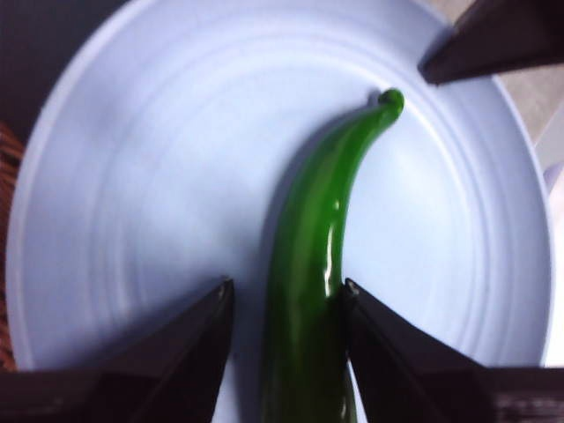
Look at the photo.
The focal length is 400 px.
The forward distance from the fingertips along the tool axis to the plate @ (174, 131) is 0.017 m.
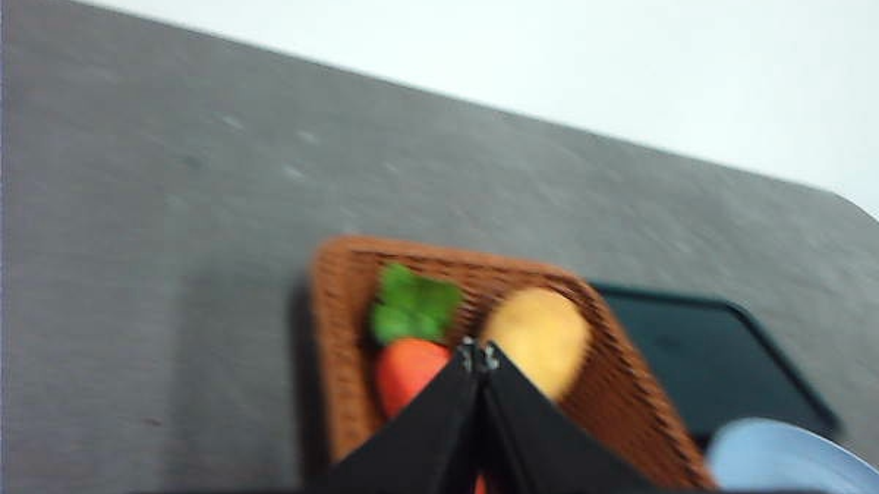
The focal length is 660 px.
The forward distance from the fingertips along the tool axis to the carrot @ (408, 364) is 0.180 m.
